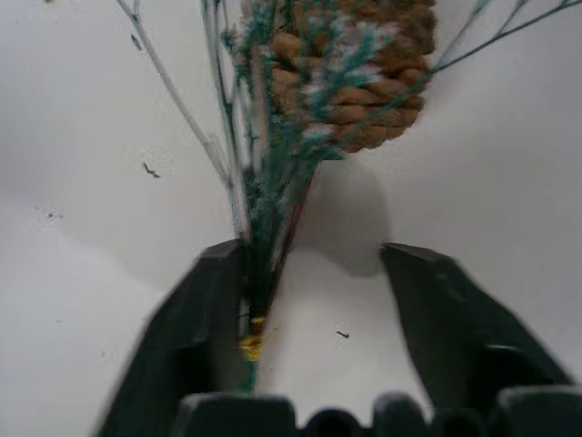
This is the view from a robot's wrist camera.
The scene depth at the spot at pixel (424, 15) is 8.0 cm.
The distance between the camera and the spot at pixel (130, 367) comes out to 6.3 cm.
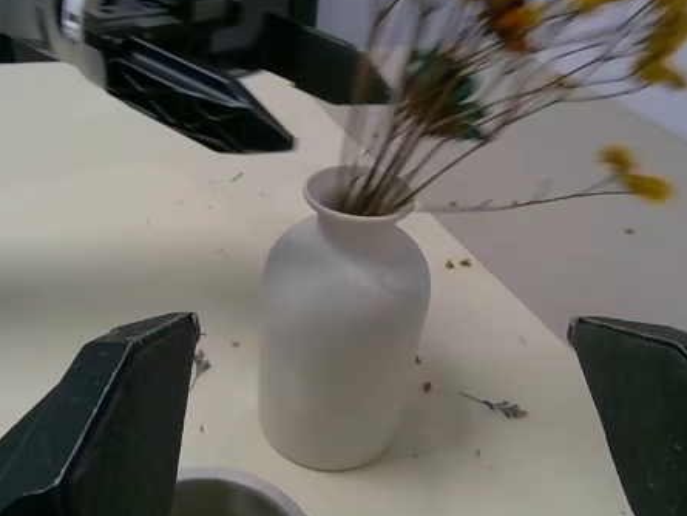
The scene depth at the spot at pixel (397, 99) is 22.7 cm.
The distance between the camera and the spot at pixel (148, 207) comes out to 47.2 cm.
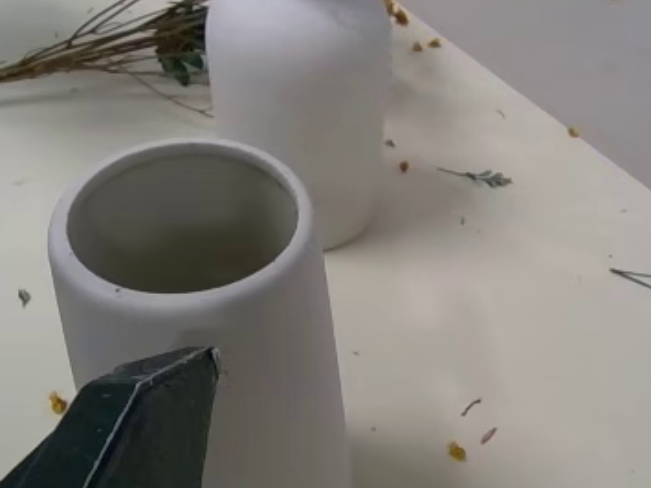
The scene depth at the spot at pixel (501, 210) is 36.9 cm.
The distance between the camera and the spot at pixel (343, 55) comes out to 28.2 cm.
